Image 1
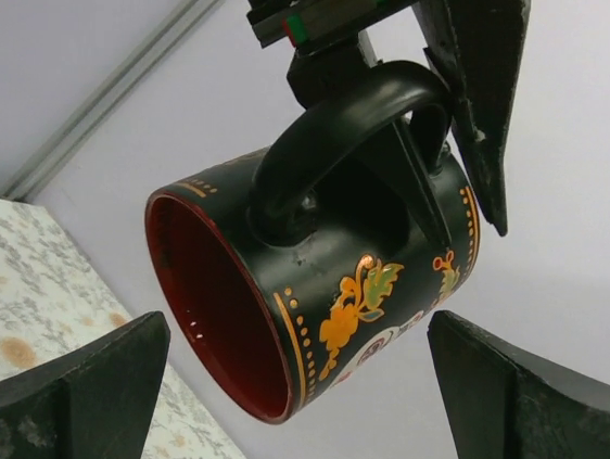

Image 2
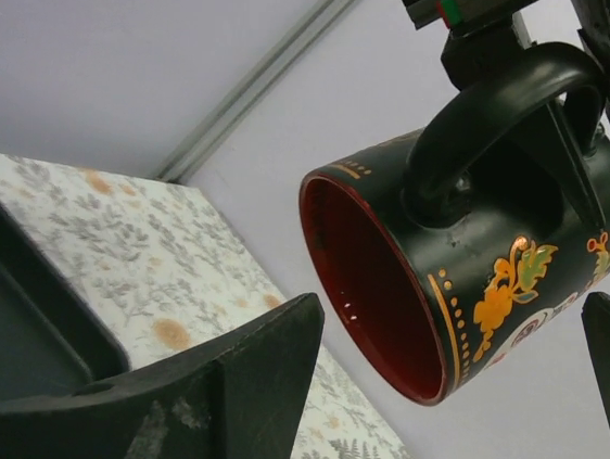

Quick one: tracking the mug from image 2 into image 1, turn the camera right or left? Left.
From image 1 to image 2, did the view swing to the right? No.
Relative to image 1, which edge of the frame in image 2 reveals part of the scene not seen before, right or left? Left.
